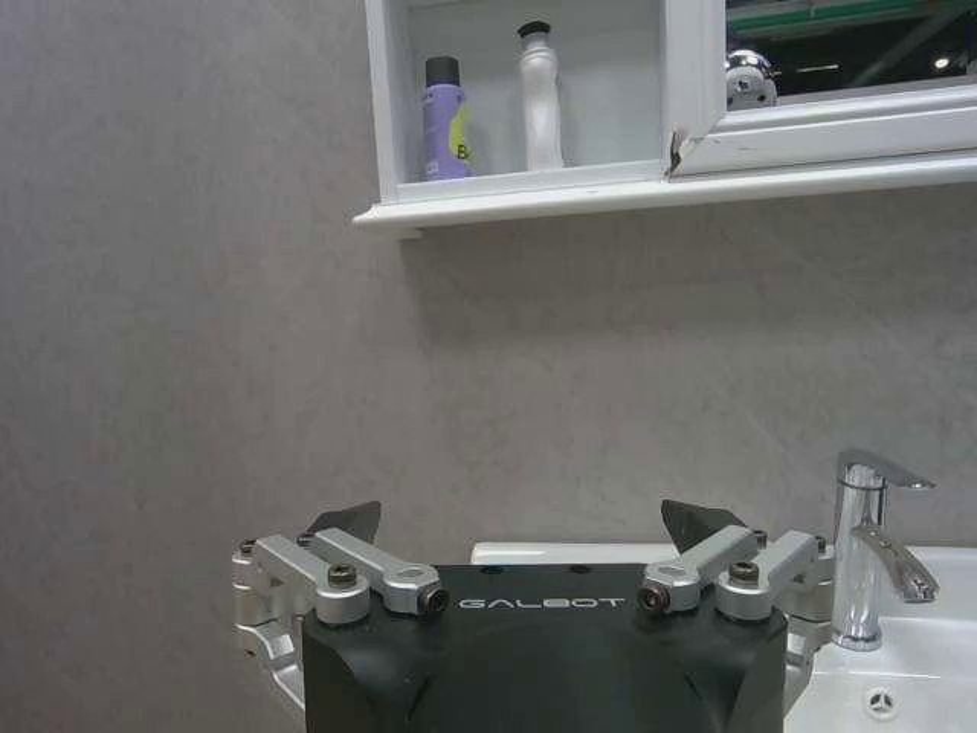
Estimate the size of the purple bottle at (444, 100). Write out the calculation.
Physical size ≈ 11.7 cm
Edges: (443, 56), (448, 177)
Size in pixels = √((448 − 443)² + (177 − 56)²) = 121 px
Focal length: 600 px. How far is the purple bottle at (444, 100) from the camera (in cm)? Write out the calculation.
Depth = focal length × physical size ÷ size in pixels = 600 × 11.7 ÷ 121 = 58.0 cm
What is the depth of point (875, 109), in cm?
49.5
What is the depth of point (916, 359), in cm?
60.7
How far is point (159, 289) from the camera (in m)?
0.761
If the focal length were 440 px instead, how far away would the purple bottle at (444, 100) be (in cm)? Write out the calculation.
Depth = focal length × physical size ÷ size in pixels = 440 × 11.7 ÷ 121 = 42.5 cm
